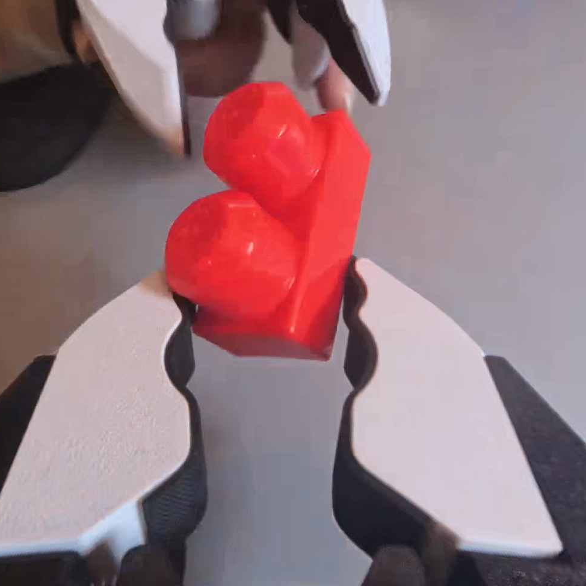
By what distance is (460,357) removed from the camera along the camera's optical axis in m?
0.09

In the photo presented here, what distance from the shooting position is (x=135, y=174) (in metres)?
0.28

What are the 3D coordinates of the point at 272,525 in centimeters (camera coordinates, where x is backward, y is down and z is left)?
(-17.9, 8.7, 0.8)

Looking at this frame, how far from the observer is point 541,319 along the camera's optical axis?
20.0 centimetres

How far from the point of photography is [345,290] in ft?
0.42

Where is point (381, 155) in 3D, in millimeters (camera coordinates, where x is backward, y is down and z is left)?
(-257, -72, -46)

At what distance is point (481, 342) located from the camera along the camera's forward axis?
0.653 feet

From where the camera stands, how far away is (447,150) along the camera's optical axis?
0.822 ft

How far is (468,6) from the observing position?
0.30 meters

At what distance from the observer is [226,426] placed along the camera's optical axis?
20.1 centimetres

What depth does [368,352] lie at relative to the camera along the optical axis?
0.10 m
